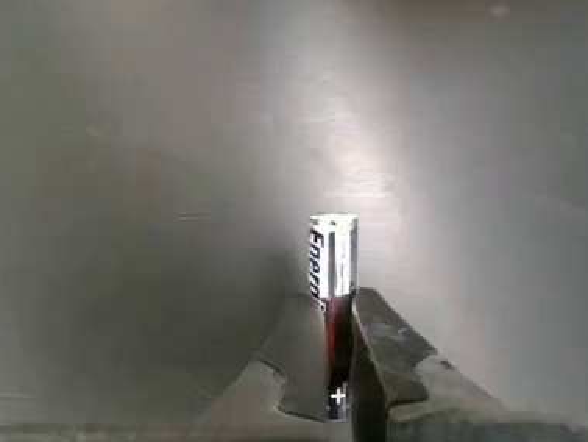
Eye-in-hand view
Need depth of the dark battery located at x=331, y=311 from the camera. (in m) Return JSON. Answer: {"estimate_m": 0.095}
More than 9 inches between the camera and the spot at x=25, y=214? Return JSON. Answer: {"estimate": false}
